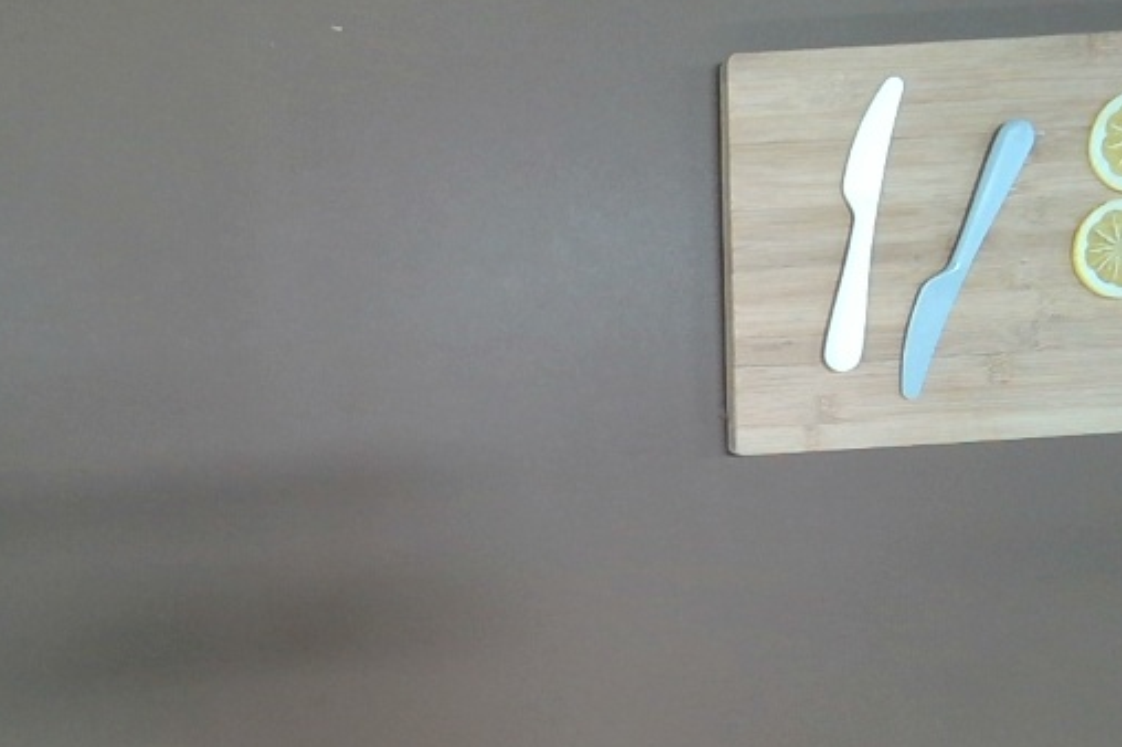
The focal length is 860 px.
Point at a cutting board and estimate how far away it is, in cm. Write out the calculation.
Position in the image: (946, 253)
Endpoints: (940, 43), (961, 441)
Apparent size = √((961 - 940)² + (441 - 43)²) = 399 px
True size ≈ 23.6 cm
Distance from the camera = focal length × true size / apparent size = 860 × 23.6 / 399 = 50.9 cm
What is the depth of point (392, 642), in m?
0.555
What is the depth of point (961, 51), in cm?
49.6
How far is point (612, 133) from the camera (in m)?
0.514
